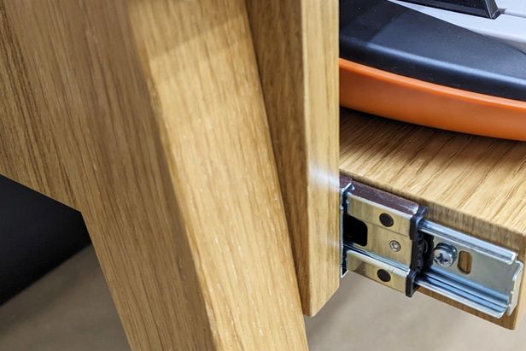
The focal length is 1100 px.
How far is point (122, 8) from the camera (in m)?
0.441
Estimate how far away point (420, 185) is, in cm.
58.3
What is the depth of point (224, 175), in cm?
49.9
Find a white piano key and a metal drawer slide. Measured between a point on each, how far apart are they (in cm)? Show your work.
White piano key: at (511, 28), depth ≈ 63.3 cm
Metal drawer slide: at (423, 252), depth ≈ 58.2 cm
Offset across the image ≈ 13.5 cm
Depth offset = 63.3 - 58.2 = 5.1 cm
Total distance = sqrt(offset across the image^2 + depth offset^2) = sqrt(13.5^2 + 5.1^2) = 14.4 cm
